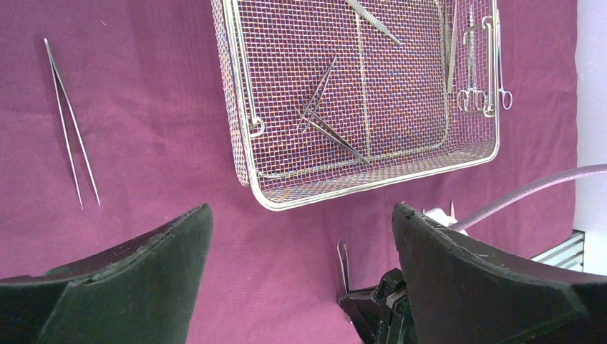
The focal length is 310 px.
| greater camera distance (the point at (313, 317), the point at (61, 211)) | the point at (313, 317) |
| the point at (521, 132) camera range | 21.7 inches |
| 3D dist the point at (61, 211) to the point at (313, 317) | 11.0 inches |
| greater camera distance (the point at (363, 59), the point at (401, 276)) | the point at (363, 59) |
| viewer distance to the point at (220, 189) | 12.0 inches |
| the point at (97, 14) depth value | 9.7 inches |
